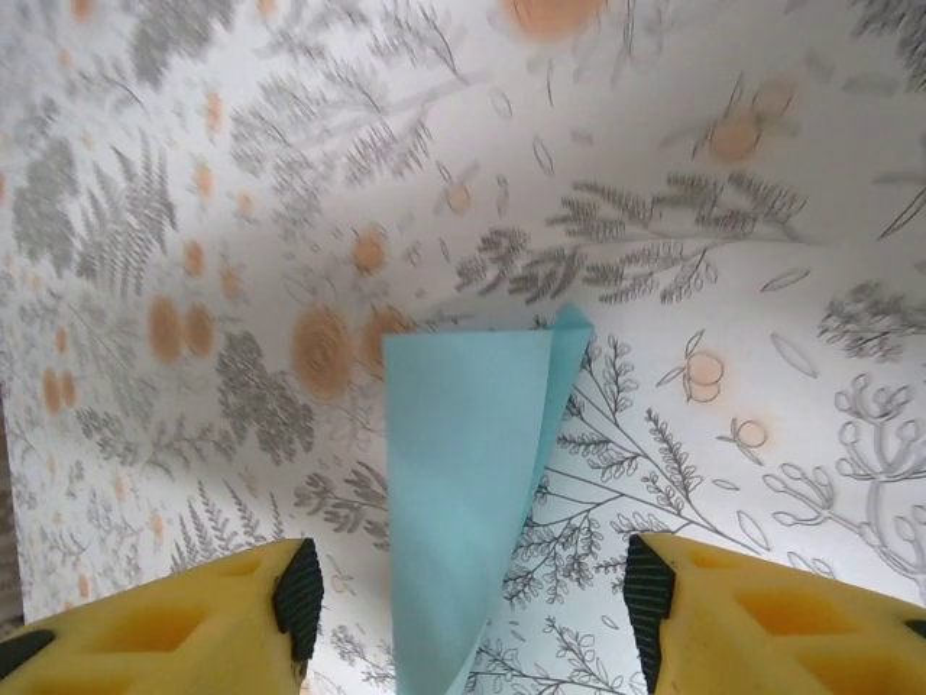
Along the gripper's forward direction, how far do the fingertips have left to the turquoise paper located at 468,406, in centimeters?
9.4 cm along the approach axis.
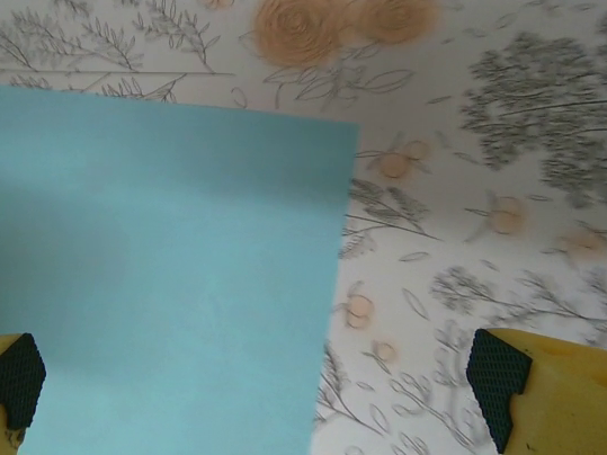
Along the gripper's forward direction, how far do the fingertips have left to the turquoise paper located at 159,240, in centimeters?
10.3 cm along the approach axis.
